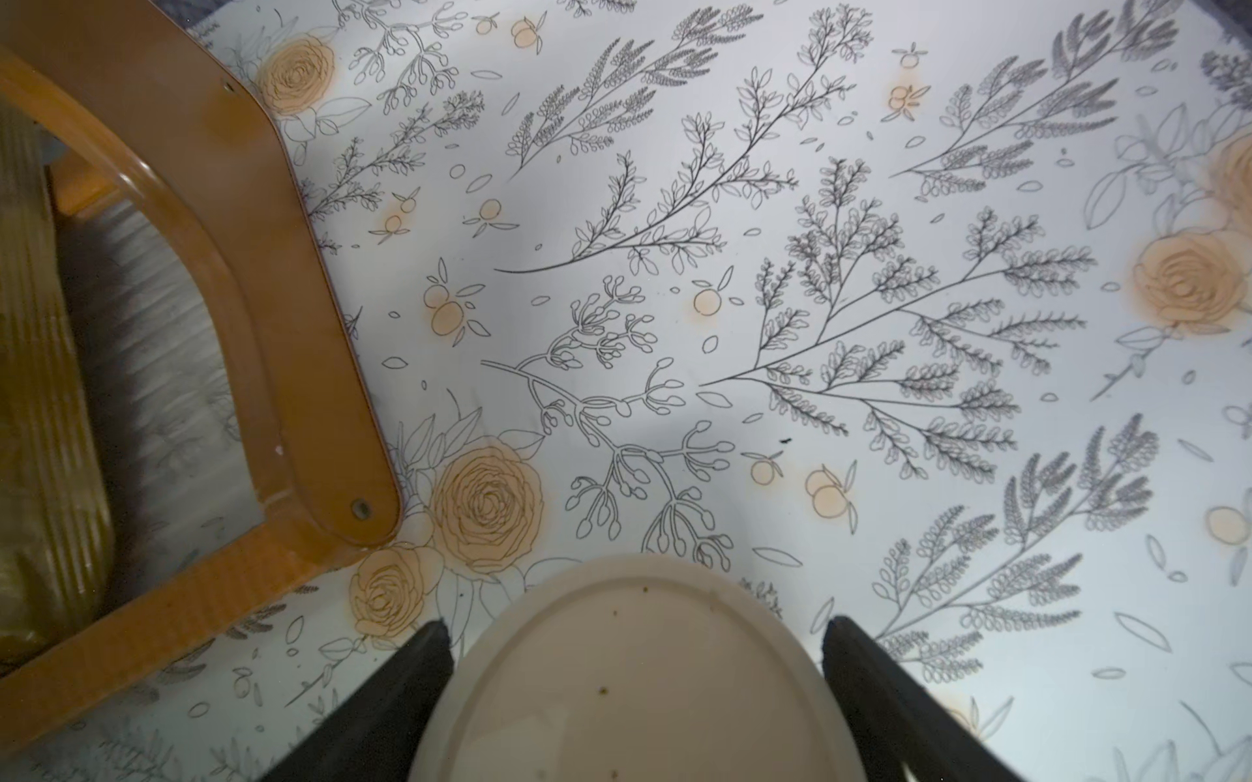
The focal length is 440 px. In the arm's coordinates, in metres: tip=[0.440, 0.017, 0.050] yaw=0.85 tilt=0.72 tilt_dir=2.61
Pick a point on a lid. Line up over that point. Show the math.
Lid: at (629, 704)
Spot straight below the gripper: (634, 644)
Offset right in the picture ~ 0.003 m
Offset up in the picture ~ -0.003 m
Picture right, in the arm's axes = (cos(yaw), sin(yaw)) = (cos(0.85), sin(0.85)) = (0.660, 0.751)
Picture up, in the arm's axes = (-sin(yaw), cos(yaw)) = (-0.751, 0.660)
Move = offset right * picture right + offset up * picture up = 0.003 * (0.660, 0.751) + (-0.003) * (-0.751, 0.660) = (0.004, 0.000) m
Goal = tip + move = (0.440, 0.017) + (0.004, 0.000) = (0.444, 0.017) m
Distance to move = sqrt(0.004**2 + 0.000**2) = 0.004 m
Lined up before moving (within 0.02 m)? 0.004 < 0.02, so yes
